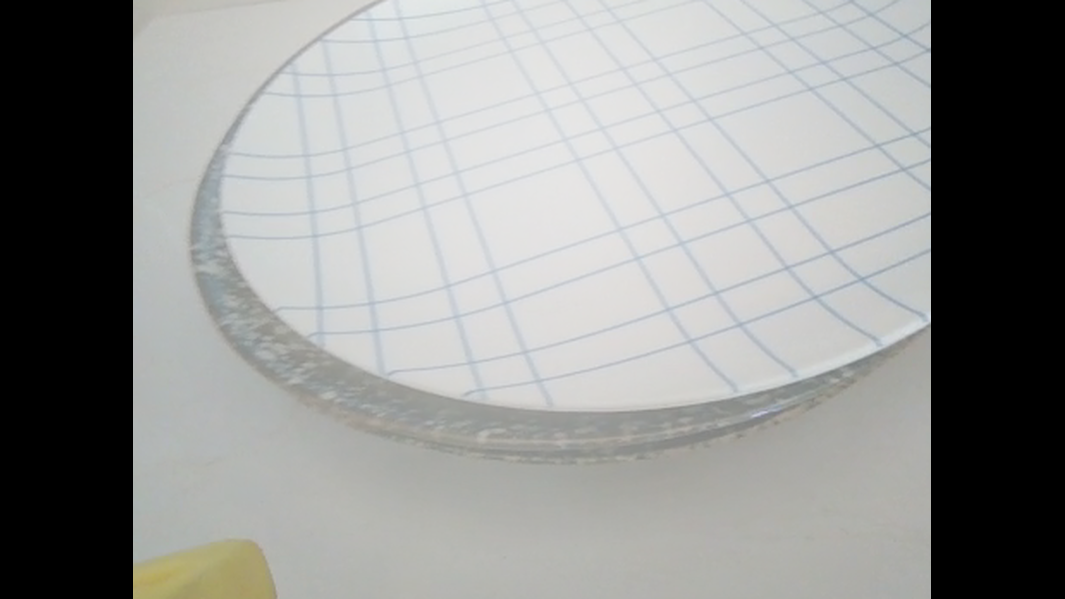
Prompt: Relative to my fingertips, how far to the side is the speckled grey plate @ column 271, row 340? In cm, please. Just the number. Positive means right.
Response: -8.8

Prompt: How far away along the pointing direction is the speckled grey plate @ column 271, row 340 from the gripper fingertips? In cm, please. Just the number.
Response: 8.9

